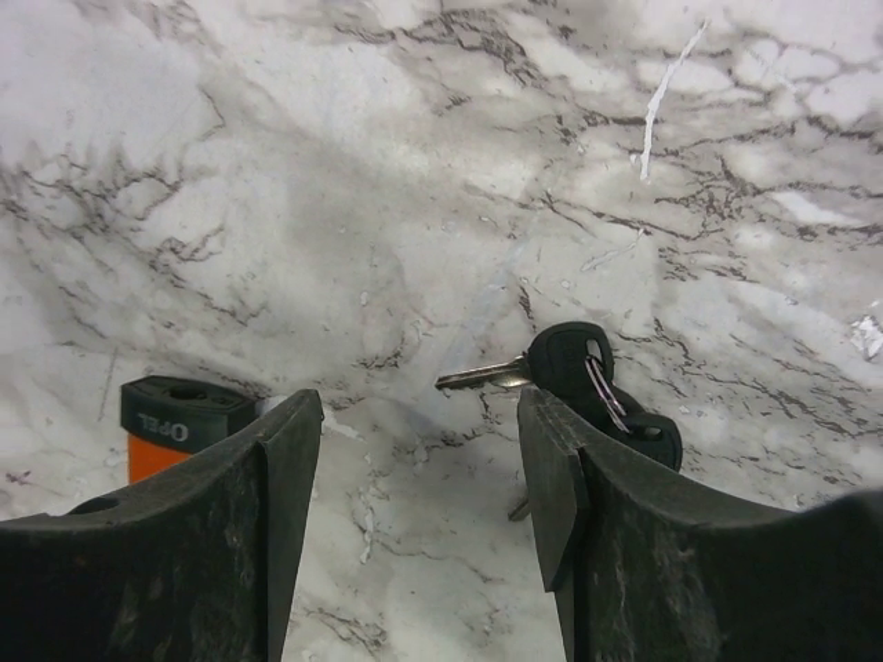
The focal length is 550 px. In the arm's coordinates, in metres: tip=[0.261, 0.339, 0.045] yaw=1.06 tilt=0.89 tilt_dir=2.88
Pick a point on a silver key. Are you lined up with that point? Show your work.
Silver key: pixel (513, 373)
Where the gripper would land if lowered vertically: (445, 388)
Offset right in the image ≈ 0.022 m
Offset up in the image ≈ 0.006 m
Image right, in the arm's axes = (cos(yaw), sin(yaw)) = (cos(1.06), sin(1.06)) = (0.489, 0.872)
Image up, in the arm's axes = (-sin(yaw), cos(yaw)) = (-0.872, 0.489)
Move = offset right × image right + offset up × image up = 0.022 × (0.489, 0.872) + 0.006 × (-0.872, 0.489) = (0.006, 0.022) m
Target = tip + move = (0.261, 0.339) + (0.006, 0.022) = (0.267, 0.361) m
Distance to move = √(0.006² + 0.022²) = 0.023 m
Lined up (within 0.02 m)? 0.023 ≥ 0.02, so no
